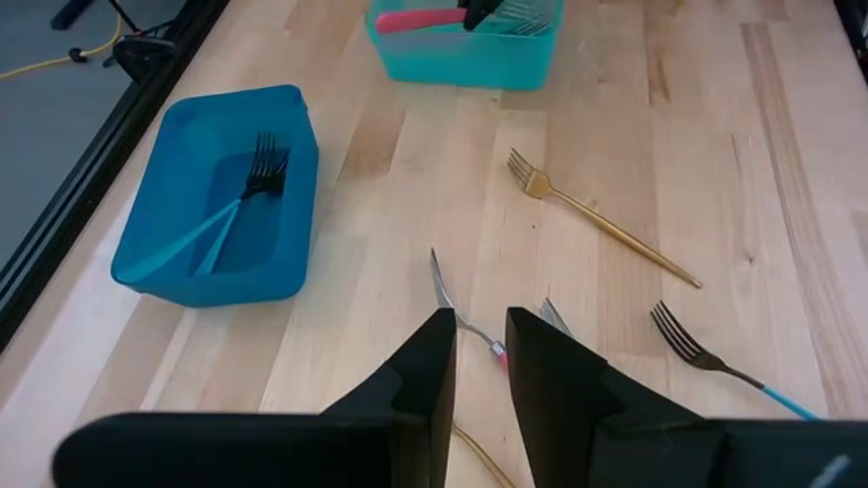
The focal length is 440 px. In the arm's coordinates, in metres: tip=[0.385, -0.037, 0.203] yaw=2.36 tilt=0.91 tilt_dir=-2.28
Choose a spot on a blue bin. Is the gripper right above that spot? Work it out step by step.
Blue bin: pixel (194, 180)
Going straight down, the gripper lands at: (485, 445)
Offset right in the picture ≈ -0.257 m
Offset up in the picture ≈ 0.224 m
Picture right, in the arm's axes = (cos(yaw), sin(yaw)) = (cos(2.36), sin(2.36)) = (-0.710, 0.704)
Picture up, in the arm's axes = (-sin(yaw), cos(yaw)) = (-0.704, -0.710)
Move = offset right × picture right + offset up × picture up = -0.257 × (-0.710, 0.704) + 0.224 × (-0.704, -0.710) = (0.025, -0.340) m
Target = tip + move = (0.385, -0.037) + (0.025, -0.340) = (0.410, -0.377) m
Distance to move = √(0.025² + (-0.340)²) = 0.341 m
Lined up (within 0.02 m)? 0.341 ≥ 0.02, so no
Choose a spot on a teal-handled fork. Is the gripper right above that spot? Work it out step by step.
Teal-handled fork: pixel (688, 350)
Going straight down, the gripper lands at: (485, 445)
Offset right in the picture ≈ 0.142 m
Offset up in the picture ≈ 0.057 m
Picture right, in the arm's axes = (cos(yaw), sin(yaw)) = (cos(2.36), sin(2.36)) = (-0.710, 0.704)
Picture up, in the arm's axes = (-sin(yaw), cos(yaw)) = (-0.704, -0.710)
Move = offset right × picture right + offset up × picture up = 0.142 × (-0.710, 0.704) + 0.057 × (-0.704, -0.710) = (-0.141, 0.059) m
Target = tip + move = (0.385, -0.037) + (-0.141, 0.059) = (0.244, 0.022) m
Distance to move = √((-0.141)² + 0.059²) = 0.153 m
Lined up (within 0.02 m)? 0.153 ≥ 0.02, so no
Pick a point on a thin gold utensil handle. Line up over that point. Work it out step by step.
Thin gold utensil handle: pixel (598, 218)
Going straight down, the gripper lands at: (485, 445)
Offset right in the picture ≈ 0.102 m
Offset up in the picture ≈ 0.167 m
Picture right, in the arm's axes = (cos(yaw), sin(yaw)) = (cos(2.36), sin(2.36)) = (-0.710, 0.704)
Picture up, in the arm's axes = (-sin(yaw), cos(yaw)) = (-0.704, -0.710)
Move = offset right × picture right + offset up × picture up = 0.102 × (-0.710, 0.704) + 0.167 × (-0.704, -0.710) = (-0.190, -0.047) m
Target = tip + move = (0.385, -0.037) + (-0.190, -0.047) = (0.195, -0.084) m
Distance to move = √((-0.190)² + (-0.047)²) = 0.196 m
Lined up before the move (within 0.02 m)? 0.196 ≥ 0.02, so no
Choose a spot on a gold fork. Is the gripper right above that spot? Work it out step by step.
Gold fork: pixel (535, 182)
Going straight down, the gripper lands at: (485, 445)
Offset right in the picture ≈ 0.054 m
Offset up in the picture ≈ 0.204 m
Picture right, in the arm's axes = (cos(yaw), sin(yaw)) = (cos(2.36), sin(2.36)) = (-0.710, 0.704)
Picture up, in the arm's axes = (-sin(yaw), cos(yaw)) = (-0.704, -0.710)
Move = offset right × picture right + offset up × picture up = 0.054 × (-0.710, 0.704) + 0.204 × (-0.704, -0.710) = (-0.182, -0.107) m
Target = tip + move = (0.385, -0.037) + (-0.182, -0.107) = (0.203, -0.144) m
Distance to move = √((-0.182)² + (-0.107)²) = 0.211 m
Lined up (within 0.02 m)? 0.211 ≥ 0.02, so no
